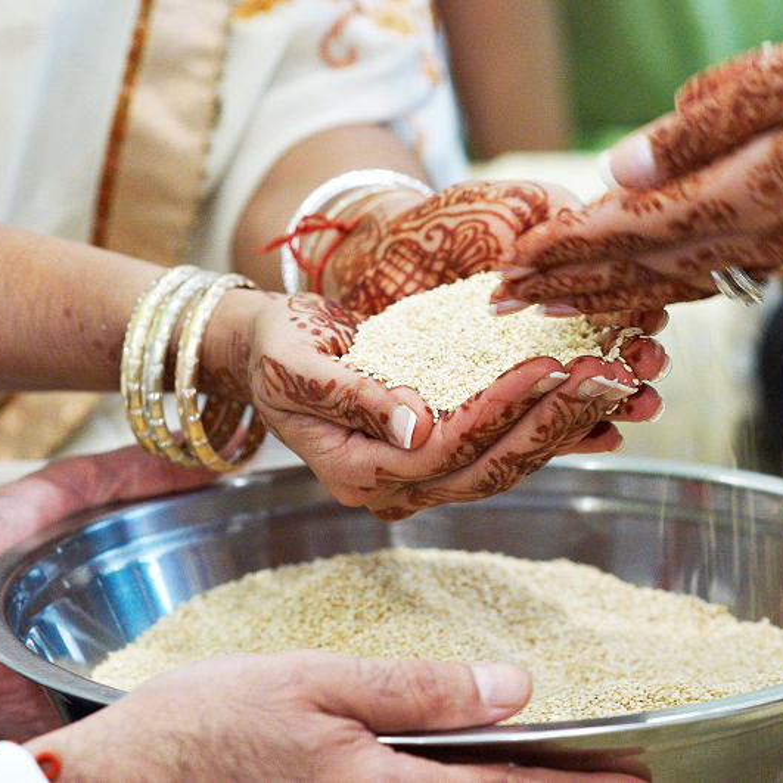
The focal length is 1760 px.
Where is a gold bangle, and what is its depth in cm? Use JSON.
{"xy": [223, 410], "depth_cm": 66.4}
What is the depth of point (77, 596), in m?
0.622
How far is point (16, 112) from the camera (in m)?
0.816
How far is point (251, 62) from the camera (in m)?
0.833
